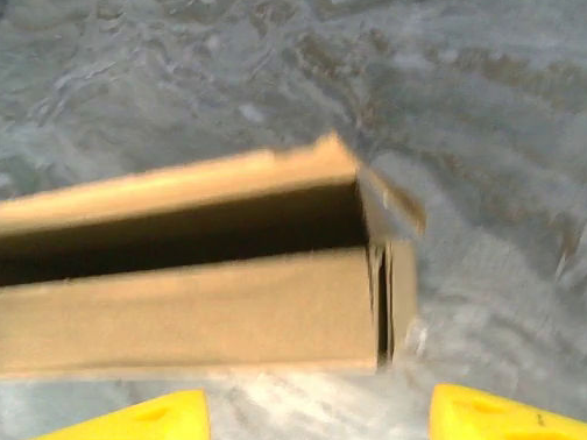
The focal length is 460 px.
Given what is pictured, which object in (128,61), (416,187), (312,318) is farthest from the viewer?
(128,61)

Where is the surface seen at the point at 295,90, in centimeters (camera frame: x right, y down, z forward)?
(0.2, -12.3, 43.9)

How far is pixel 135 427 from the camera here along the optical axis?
0.243 feet

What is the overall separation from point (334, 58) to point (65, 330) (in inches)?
13.04

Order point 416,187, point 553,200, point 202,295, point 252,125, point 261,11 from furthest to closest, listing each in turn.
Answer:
point 261,11, point 252,125, point 416,187, point 553,200, point 202,295

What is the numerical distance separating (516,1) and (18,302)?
1.431 ft

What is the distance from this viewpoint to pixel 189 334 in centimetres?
20.6

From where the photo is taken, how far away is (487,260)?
1.061 ft

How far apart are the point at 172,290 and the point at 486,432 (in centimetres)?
16.8

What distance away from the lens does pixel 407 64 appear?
0.406 m

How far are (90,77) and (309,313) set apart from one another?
0.485 metres

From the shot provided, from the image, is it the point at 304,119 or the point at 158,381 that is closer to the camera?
the point at 158,381

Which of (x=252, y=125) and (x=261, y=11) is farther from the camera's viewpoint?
(x=261, y=11)

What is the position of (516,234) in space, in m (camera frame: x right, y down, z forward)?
(0.162, 0.011, 0.323)

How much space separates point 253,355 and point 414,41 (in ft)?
1.099

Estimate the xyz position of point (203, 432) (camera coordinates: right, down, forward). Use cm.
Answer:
(-1.8, 4.3, 9.0)

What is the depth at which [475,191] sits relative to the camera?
344 millimetres

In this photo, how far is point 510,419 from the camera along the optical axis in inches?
2.81

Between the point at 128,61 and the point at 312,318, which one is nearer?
the point at 312,318

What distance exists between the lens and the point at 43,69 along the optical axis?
0.588 m

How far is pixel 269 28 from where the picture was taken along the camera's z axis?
47.9 centimetres

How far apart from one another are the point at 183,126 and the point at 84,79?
6.79 inches

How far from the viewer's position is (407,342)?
32.3 cm
